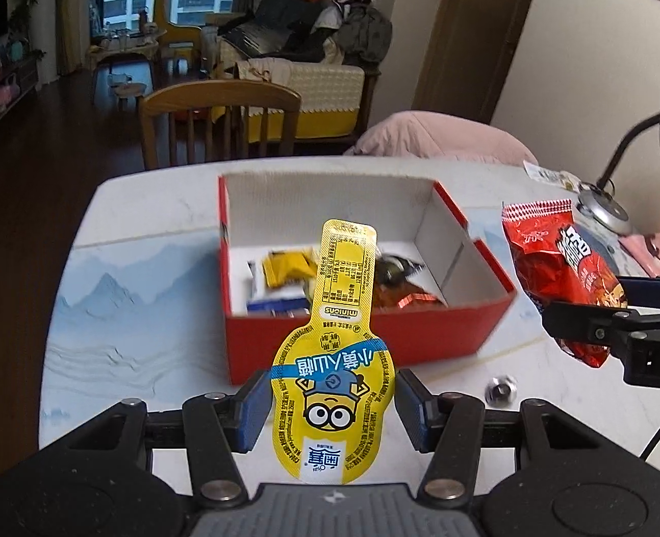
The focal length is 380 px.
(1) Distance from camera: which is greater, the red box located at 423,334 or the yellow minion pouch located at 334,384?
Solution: red box
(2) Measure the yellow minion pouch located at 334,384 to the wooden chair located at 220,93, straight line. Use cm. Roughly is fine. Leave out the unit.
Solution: 98
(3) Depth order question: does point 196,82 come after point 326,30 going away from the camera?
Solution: no
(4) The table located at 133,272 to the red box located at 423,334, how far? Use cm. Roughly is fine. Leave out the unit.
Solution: 34
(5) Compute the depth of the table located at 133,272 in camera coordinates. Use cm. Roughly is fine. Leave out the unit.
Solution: 42
